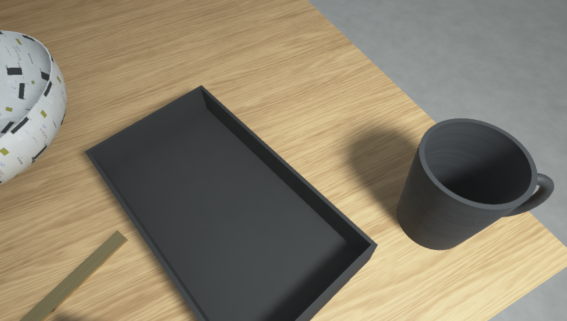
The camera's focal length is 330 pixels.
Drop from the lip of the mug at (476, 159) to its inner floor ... 10.5 cm
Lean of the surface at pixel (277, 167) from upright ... 0°
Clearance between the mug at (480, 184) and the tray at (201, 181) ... 4.5 cm
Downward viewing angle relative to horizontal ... 55°
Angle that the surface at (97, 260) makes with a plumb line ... 89°
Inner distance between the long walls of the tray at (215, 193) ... 14.6 cm
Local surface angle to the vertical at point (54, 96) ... 5°
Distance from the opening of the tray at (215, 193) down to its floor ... 3.7 cm
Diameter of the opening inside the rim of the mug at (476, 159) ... 8.0 cm
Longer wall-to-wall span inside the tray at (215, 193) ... 27.6 cm
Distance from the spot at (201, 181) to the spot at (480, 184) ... 29.2 cm
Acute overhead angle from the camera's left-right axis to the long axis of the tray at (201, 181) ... 48°
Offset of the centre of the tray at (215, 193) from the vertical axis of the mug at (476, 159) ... 22.4 cm
